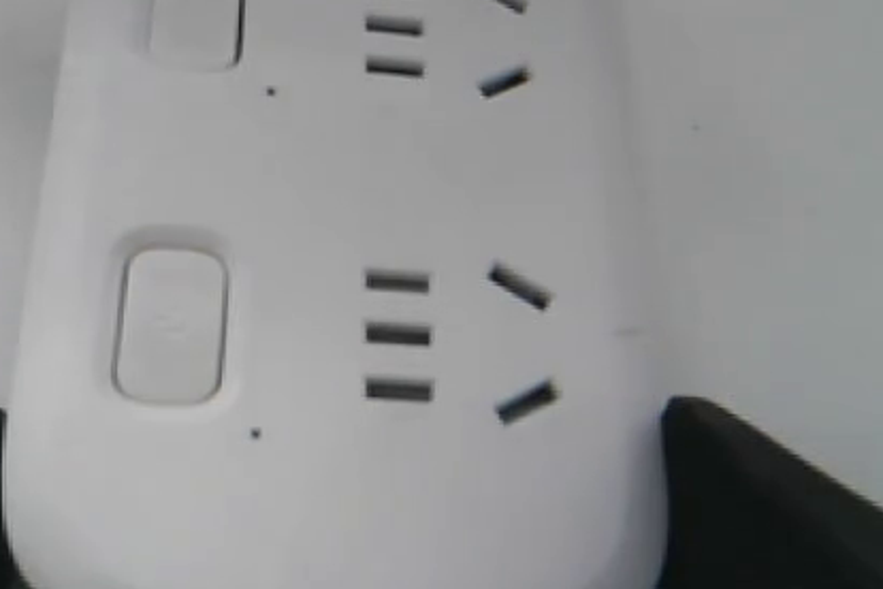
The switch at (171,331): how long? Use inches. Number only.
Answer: 0.6
